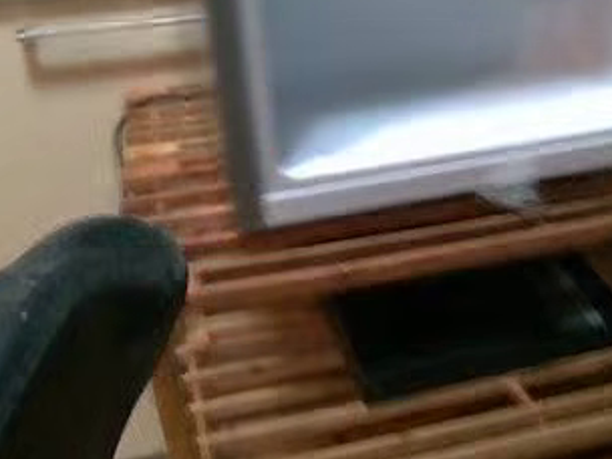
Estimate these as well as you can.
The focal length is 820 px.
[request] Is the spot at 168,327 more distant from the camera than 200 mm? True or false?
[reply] false
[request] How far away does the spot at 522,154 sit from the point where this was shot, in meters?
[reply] around 0.596 m
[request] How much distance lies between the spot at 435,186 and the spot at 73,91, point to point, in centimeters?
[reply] around 51.5 cm
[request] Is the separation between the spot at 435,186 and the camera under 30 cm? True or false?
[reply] false
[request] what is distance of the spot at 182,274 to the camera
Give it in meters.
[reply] around 0.104 m
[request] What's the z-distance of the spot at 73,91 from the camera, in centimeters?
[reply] around 93.6 cm
